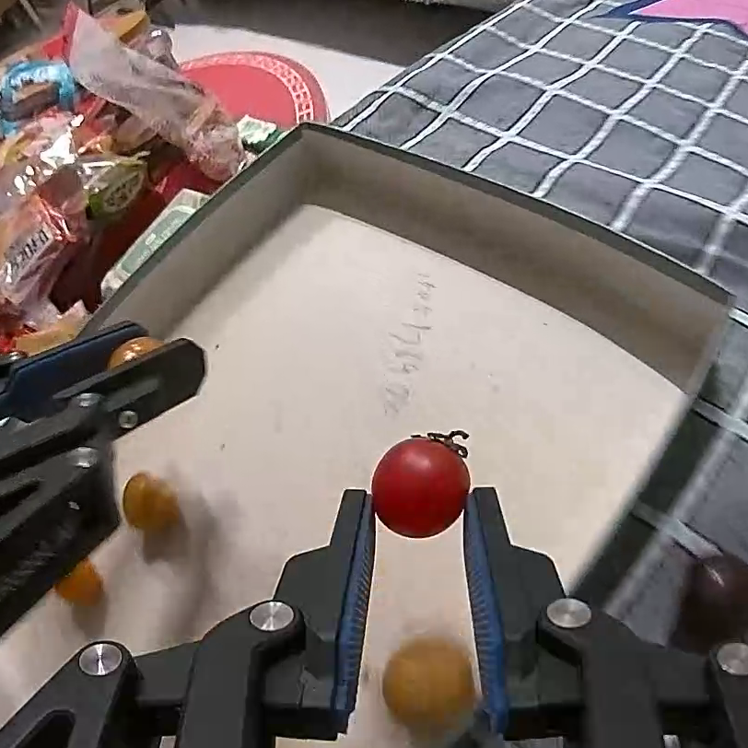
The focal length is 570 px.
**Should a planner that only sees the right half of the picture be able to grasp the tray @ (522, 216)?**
Yes

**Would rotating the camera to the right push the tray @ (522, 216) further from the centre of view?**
No

